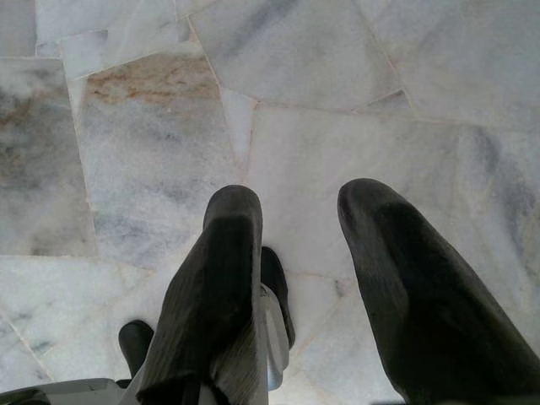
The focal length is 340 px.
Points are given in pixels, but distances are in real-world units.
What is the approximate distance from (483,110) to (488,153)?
0.083 metres

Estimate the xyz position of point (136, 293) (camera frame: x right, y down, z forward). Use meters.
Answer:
(-0.263, 0.183, 0.666)

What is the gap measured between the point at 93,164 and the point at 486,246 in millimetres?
780

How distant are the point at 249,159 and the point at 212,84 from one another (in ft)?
0.564

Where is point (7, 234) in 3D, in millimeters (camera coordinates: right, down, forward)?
(-545, 73, 703)

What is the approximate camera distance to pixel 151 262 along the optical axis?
668mm

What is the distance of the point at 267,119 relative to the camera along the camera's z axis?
0.670 m

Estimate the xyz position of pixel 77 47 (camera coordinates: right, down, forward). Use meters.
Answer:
(-0.414, -0.326, 0.725)

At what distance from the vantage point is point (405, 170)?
64.3cm

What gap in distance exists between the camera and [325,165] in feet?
2.145

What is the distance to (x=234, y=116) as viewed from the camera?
0.676 m

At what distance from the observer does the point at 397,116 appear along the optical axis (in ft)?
2.141

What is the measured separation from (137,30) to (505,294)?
88.8 centimetres

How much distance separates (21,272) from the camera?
69.3cm

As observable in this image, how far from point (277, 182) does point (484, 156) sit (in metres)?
0.392

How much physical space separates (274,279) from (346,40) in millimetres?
487

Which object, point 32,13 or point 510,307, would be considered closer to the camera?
point 510,307

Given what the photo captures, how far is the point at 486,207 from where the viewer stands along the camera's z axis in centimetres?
62.8

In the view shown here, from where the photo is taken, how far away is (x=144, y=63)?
2.314 ft
